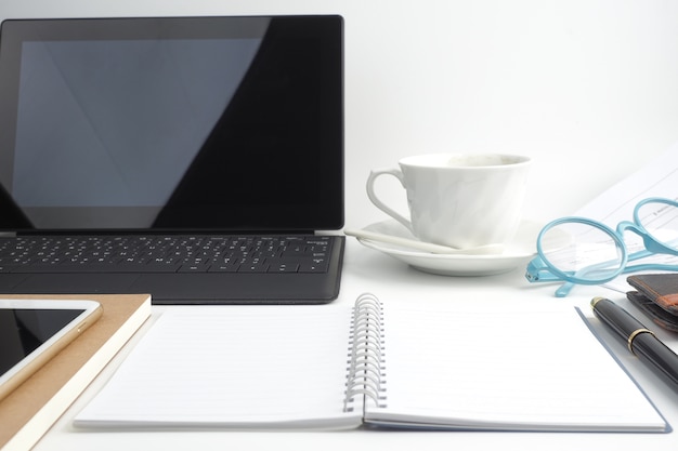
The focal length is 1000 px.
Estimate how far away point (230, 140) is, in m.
0.832
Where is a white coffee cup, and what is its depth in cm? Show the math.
Location: (458, 197)
Endpoints: (367, 195), (523, 199)
Apparent size = sqrt((523 - 367)**2 + (199 - 195)**2) = 156 px
Real size ~ 11.5 cm
Distance from the camera = focal length * real size / apparent size = 1000 * 11.5 / 156 = 73.7 cm
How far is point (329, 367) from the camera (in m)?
0.566
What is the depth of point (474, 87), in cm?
90.0
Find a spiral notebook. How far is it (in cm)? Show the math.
Location: (374, 369)
Endpoints: (114, 373), (634, 382)
Apparent size = sqrt((634 - 114)**2 + (382 - 373)**2) = 520 px
Real size ~ 29.1 cm
Distance from the camera = focal length * real size / apparent size = 1000 * 29.1 / 520 = 56.0 cm
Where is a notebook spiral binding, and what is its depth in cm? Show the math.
Location: (366, 353)
Endpoints: (365, 400), (368, 293)
Apparent size = sqrt((368 - 365)**2 + (400 - 293)**2) = 107 px
Real size ~ 6.1 cm
Distance from the camera = focal length * real size / apparent size = 1000 * 6.1 / 107 = 57.0 cm
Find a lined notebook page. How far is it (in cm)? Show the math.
Location: (505, 371)
Endpoints: (386, 354), (659, 414)
Apparent size = sqrt((659 - 386)**2 + (414 - 354)**2) = 280 px
Real size ~ 15.6 cm
Distance from the camera = focal length * real size / apparent size = 1000 * 15.6 / 280 = 55.7 cm
